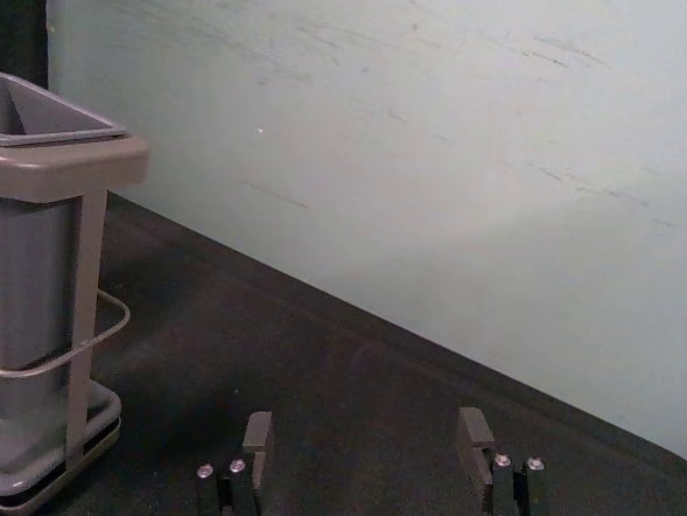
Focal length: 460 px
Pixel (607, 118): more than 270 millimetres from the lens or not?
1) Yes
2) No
1

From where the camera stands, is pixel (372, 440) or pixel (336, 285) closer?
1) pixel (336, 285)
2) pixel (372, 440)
2

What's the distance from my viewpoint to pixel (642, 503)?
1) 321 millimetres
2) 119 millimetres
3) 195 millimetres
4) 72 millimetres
1

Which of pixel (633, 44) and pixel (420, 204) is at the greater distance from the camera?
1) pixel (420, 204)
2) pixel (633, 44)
1

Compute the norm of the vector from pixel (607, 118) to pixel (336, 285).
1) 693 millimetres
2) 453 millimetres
2

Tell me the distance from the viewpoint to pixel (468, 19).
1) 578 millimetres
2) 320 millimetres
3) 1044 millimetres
1

